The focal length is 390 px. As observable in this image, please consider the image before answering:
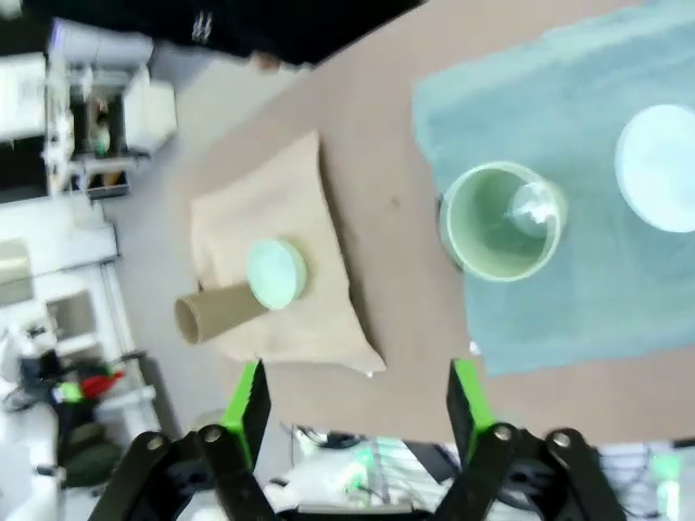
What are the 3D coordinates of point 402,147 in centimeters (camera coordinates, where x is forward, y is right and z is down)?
(48.7, 6.3, -15.6)

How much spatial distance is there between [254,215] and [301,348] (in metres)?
0.249

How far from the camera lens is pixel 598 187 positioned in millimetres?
349

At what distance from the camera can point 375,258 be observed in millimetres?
548

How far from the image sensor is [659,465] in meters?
0.447

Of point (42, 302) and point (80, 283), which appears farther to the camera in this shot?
point (80, 283)

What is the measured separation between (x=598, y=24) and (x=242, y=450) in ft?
1.551

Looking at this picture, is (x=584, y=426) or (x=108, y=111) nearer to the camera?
(x=584, y=426)

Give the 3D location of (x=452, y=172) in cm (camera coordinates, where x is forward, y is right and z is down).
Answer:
(43.0, 11.3, -11.0)

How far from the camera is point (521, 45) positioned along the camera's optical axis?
36.5 cm

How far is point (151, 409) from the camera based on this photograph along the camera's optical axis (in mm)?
3599

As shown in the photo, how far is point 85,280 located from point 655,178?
14.026ft

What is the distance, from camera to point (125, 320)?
3644 mm

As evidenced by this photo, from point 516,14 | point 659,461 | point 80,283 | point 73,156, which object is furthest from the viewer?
point 80,283

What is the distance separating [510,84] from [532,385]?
13.97 inches

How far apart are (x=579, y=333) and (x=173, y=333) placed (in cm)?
318.8

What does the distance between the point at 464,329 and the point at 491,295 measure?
7.3cm

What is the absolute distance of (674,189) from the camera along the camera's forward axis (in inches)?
10.66

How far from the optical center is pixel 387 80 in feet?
1.567

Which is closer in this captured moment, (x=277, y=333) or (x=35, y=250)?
(x=277, y=333)

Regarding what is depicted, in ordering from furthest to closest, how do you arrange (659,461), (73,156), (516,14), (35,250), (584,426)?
(35,250)
(73,156)
(659,461)
(584,426)
(516,14)

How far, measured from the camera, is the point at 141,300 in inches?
130.23

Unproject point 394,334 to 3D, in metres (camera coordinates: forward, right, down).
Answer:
(0.553, 0.059, 0.094)
